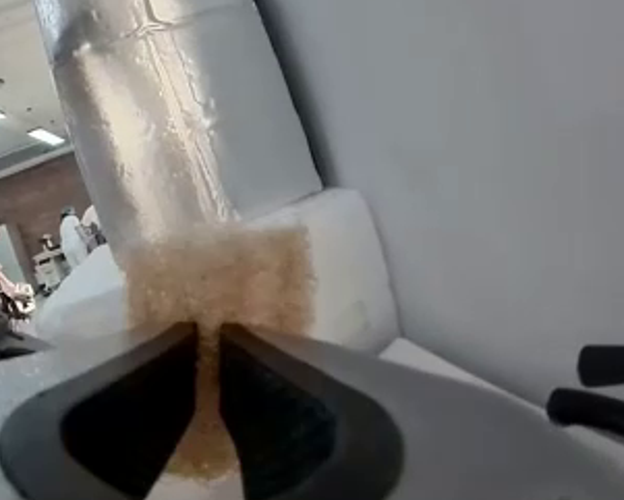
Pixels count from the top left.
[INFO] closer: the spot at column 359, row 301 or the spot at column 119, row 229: spot at column 119, row 229
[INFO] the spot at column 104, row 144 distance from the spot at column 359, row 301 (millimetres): 448
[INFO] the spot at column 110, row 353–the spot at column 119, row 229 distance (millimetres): 391
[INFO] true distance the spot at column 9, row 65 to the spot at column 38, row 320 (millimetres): 3153
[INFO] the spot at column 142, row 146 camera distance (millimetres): 382
